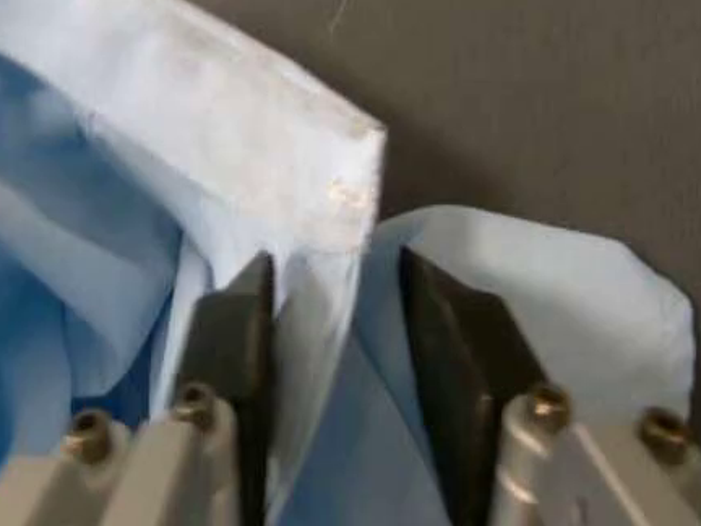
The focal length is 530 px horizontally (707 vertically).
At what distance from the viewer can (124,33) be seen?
16.3cm

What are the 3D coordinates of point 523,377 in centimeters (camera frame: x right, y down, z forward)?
(3.2, 1.6, 10.1)

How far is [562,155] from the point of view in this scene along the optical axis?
152mm

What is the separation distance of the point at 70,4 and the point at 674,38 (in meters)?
0.18

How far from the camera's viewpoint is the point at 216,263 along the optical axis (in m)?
0.16

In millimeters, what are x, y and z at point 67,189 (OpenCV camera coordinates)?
(-92, -18, 161)

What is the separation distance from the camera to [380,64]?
0.17 metres

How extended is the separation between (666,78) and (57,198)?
0.17m

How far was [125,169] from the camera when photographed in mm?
164

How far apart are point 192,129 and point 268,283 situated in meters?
0.05

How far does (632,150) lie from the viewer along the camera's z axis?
14.5 centimetres

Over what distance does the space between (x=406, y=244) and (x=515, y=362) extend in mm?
53

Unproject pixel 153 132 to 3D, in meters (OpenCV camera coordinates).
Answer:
(-0.062, -0.031, 0.161)

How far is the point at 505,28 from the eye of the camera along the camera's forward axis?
0.16 meters

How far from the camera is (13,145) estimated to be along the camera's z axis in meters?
0.16

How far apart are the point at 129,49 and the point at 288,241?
0.241 ft

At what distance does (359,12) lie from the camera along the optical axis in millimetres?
173
